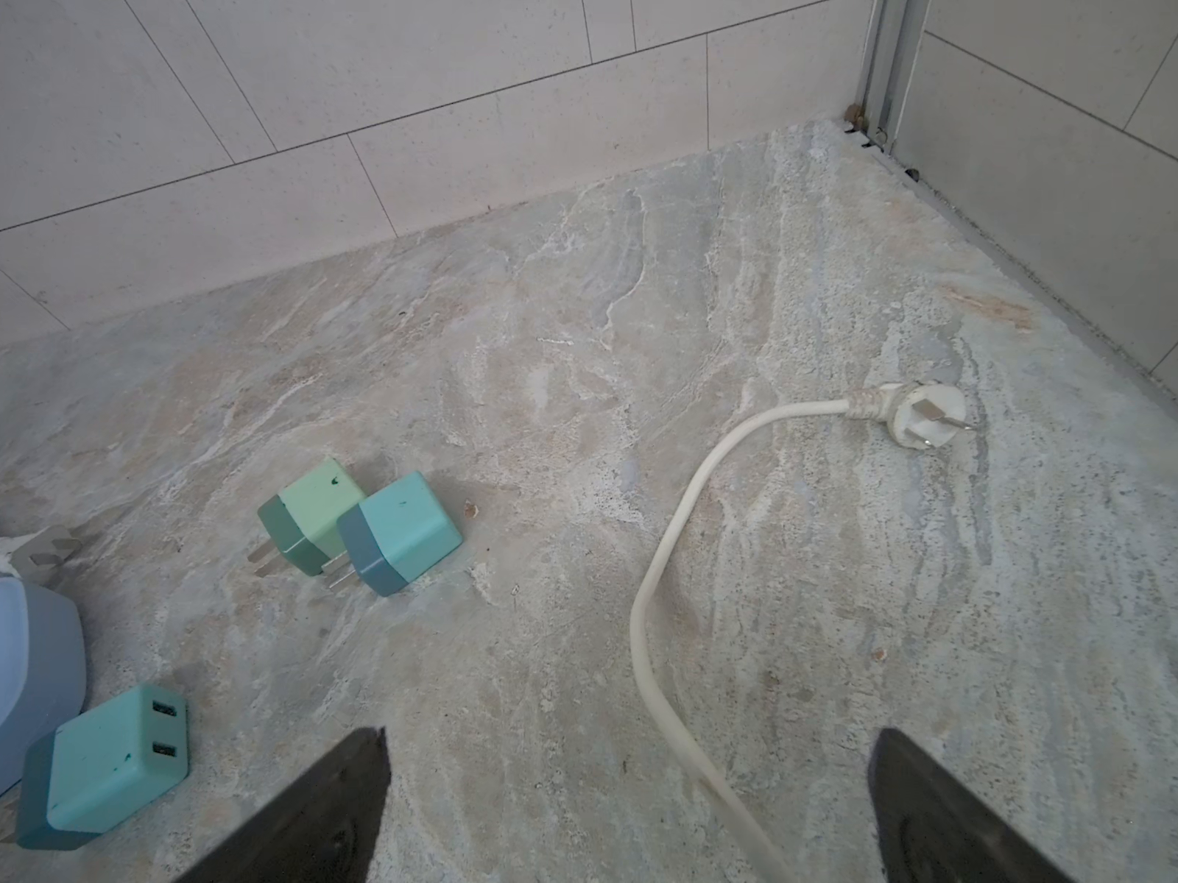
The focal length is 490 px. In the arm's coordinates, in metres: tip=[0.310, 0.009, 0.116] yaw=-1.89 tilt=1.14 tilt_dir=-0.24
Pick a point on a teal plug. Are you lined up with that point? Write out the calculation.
Teal plug: pixel (397, 531)
Spot straight below the gripper: (663, 823)
Offset right in the picture ≈ -0.115 m
Offset up in the picture ≈ 0.109 m
Picture right, in the arm's axes = (cos(yaw), sin(yaw)) = (cos(-1.89), sin(-1.89)) = (-0.314, -0.949)
Picture up, in the arm's axes = (-sin(yaw), cos(yaw)) = (0.949, -0.314)
Move = offset right × picture right + offset up × picture up = -0.115 × (-0.314, -0.949) + 0.109 × (0.949, -0.314) = (0.140, 0.075) m
New position = tip + move = (0.310, 0.009) + (0.140, 0.075) = (0.450, 0.084) m
Length of the move = √(0.140² + 0.075²) = 0.159 m
Lined up (within 0.02 m)? 0.159 ≥ 0.02, so no
